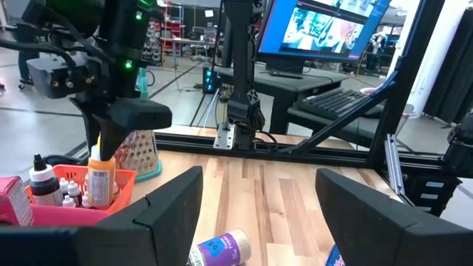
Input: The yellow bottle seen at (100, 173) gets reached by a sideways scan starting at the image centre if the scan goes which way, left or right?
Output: left
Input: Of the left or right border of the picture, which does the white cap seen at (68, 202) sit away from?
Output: right
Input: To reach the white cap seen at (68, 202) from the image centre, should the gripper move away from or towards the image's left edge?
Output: towards
